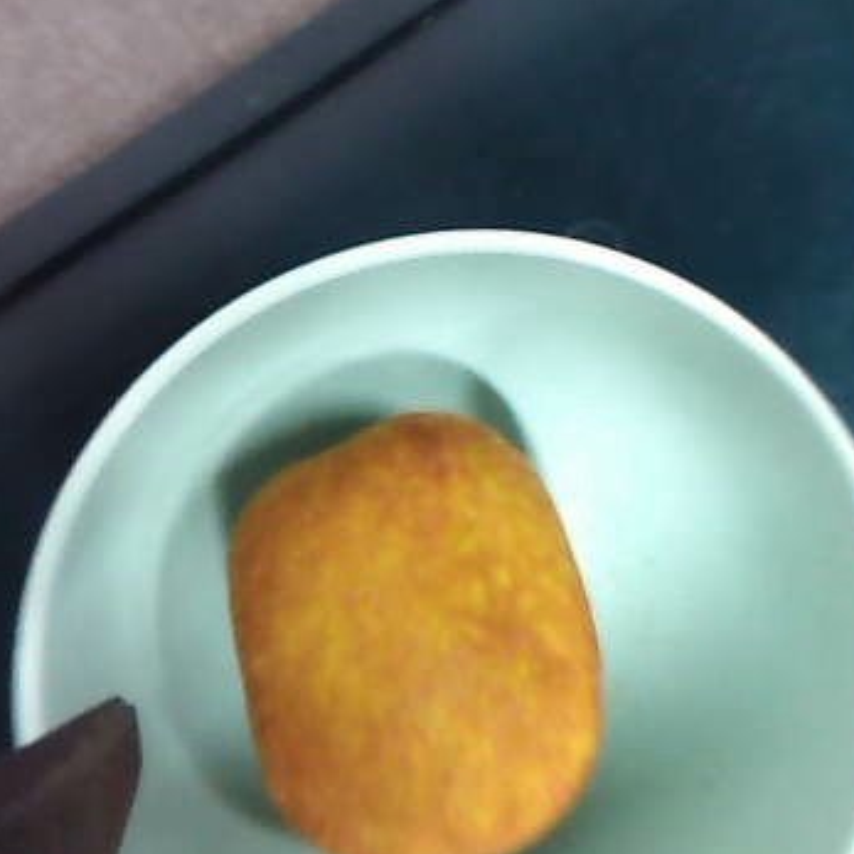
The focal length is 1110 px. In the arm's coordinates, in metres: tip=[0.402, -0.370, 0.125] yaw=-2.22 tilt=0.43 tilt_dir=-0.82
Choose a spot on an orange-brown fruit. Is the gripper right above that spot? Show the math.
Orange-brown fruit: at (417, 638)
Spot straight below the gripper: (539, 670)
Gap right in the picture: about -0.018 m
Gap up in the picture: about 0.006 m
Picture right, in the arm's axes = (cos(yaw), sin(yaw)) = (cos(-2.22), sin(-2.22)) = (-0.605, -0.797)
Picture up, in the arm's axes = (-sin(yaw), cos(yaw)) = (0.797, -0.605)
Move = gap right * picture right + gap up * picture up = -0.018 * (-0.605, -0.797) + 0.006 * (0.797, -0.605) = (0.016, 0.011) m
Goal = tip + move = (0.402, -0.370) + (0.016, 0.011) = (0.418, -0.359) m
Distance to move = sqrt(0.016^2 + 0.011^2) = 0.019 m
Lined up (within 0.02 m)? 0.019 < 0.02, so yes
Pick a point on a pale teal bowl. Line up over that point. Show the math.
Pale teal bowl: at (734, 429)
Spot straight below the gripper: (539, 670)
Gap right in the picture: about 0.032 m
Gap up in the picture: about 0.038 m
Picture right, in the arm's axes = (cos(yaw), sin(yaw)) = (cos(-2.22), sin(-2.22)) = (-0.605, -0.797)
Picture up, in the arm's axes = (-sin(yaw), cos(yaw)) = (0.797, -0.605)
Move = gap right * picture right + gap up * picture up = 0.032 * (-0.605, -0.797) + 0.038 * (0.797, -0.605) = (0.011, -0.048) m
Goal = tip + move = (0.402, -0.370) + (0.011, -0.048) = (0.413, -0.418) m
Distance to move = sqrt(0.011^2 + (-0.048)^2) = 0.049 m
Already lined up (within 0.02 m)? 0.049 >= 0.02, so no
